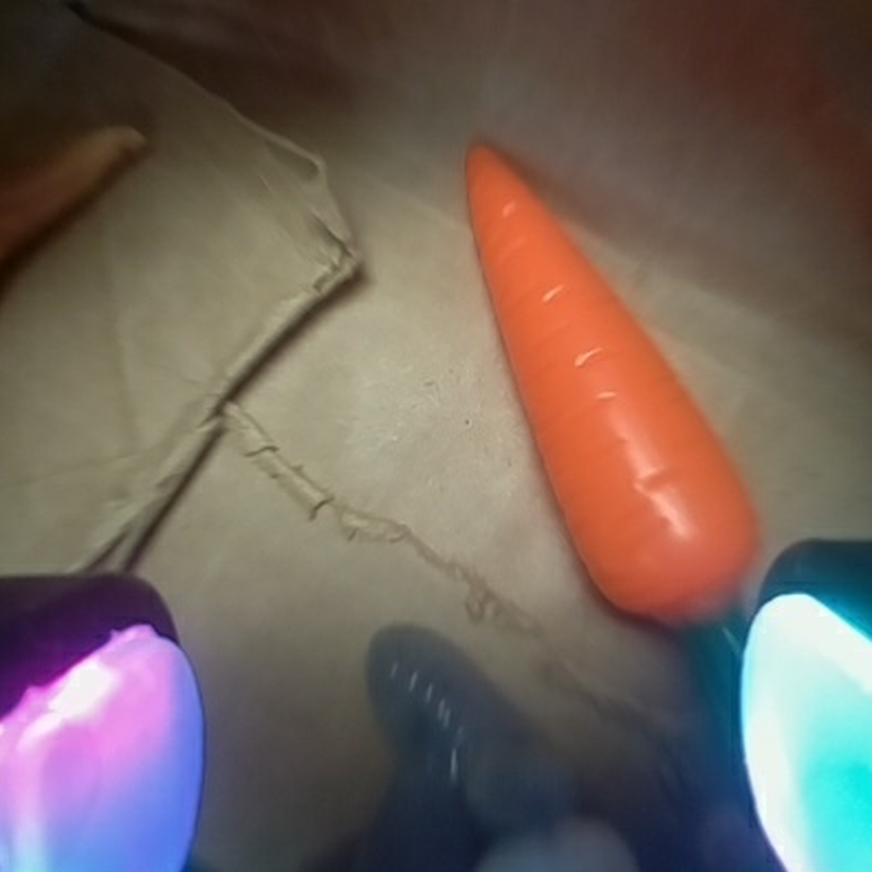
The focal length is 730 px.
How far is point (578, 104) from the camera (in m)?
0.137
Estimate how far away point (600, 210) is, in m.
0.149
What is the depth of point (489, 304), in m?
0.148
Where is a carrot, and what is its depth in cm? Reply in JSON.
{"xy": [600, 397], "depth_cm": 12.4}
